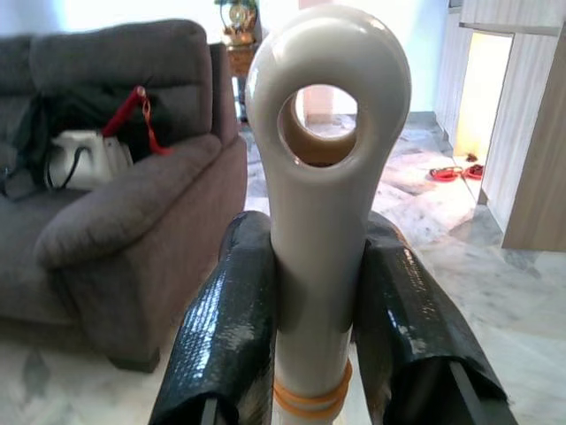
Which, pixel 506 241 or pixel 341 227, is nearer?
pixel 341 227

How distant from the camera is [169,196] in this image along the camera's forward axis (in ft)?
3.080

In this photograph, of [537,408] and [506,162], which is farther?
[506,162]

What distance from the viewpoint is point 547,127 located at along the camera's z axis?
1.172m

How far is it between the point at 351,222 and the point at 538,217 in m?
1.568

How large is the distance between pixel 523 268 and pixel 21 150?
174.5 cm

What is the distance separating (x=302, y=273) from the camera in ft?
0.251

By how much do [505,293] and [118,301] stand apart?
1.202 meters

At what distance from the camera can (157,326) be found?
3.175 feet

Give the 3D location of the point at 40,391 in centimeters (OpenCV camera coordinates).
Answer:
(-68.1, 49.7, 100.1)

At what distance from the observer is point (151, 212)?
2.888 feet

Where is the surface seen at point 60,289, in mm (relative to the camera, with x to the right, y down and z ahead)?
(-553, 188, 883)

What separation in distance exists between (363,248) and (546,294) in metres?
1.431

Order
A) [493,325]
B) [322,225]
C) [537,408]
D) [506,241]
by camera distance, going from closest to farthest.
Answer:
[322,225] → [537,408] → [493,325] → [506,241]

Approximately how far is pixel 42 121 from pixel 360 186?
4.258 feet

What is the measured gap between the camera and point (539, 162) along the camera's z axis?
1.236 meters

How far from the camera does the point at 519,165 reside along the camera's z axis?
1.312 metres

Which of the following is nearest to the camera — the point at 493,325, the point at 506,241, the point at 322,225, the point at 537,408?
the point at 322,225

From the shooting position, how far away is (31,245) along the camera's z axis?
35.62 inches

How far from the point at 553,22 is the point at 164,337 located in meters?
1.538

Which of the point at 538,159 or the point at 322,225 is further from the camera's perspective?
the point at 538,159

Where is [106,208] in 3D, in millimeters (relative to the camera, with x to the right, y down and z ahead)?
(-417, -9, 839)

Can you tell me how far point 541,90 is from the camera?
1.174 metres
